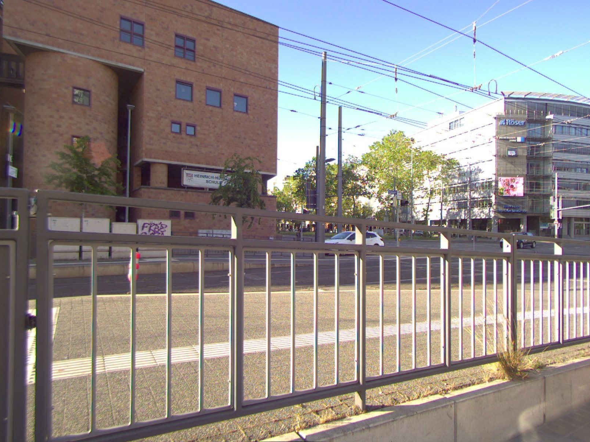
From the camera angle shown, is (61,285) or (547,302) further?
(61,285)

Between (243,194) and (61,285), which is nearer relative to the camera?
(61,285)

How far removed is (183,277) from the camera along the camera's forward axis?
9.48 meters

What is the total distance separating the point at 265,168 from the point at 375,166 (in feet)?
134

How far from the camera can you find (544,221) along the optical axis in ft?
226

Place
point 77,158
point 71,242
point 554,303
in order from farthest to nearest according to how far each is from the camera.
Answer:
1. point 77,158
2. point 71,242
3. point 554,303

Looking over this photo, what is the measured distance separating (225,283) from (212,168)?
23.9 metres

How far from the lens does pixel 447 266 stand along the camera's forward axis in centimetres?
1308

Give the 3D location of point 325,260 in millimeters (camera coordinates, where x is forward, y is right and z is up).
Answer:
(14919, 1233, -1546)

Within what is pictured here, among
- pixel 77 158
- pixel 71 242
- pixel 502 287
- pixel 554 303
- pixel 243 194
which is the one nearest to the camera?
pixel 554 303

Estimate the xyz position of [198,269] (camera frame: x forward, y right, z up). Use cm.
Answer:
(1133, -304, -146)

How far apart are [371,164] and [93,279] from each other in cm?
5716

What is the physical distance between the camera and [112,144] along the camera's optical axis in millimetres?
27951

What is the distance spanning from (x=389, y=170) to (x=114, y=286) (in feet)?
209

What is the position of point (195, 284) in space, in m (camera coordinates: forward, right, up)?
(8.39, -2.31, -1.42)

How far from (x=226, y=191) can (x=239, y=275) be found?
1813 centimetres

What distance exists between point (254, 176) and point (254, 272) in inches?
675

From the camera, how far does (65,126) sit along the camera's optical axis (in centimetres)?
2499

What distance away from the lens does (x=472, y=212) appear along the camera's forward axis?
233ft

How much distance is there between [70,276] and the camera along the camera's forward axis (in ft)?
30.6

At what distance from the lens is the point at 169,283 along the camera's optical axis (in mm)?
8707

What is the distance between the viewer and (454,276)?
34.4 ft

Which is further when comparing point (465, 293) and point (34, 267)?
point (34, 267)
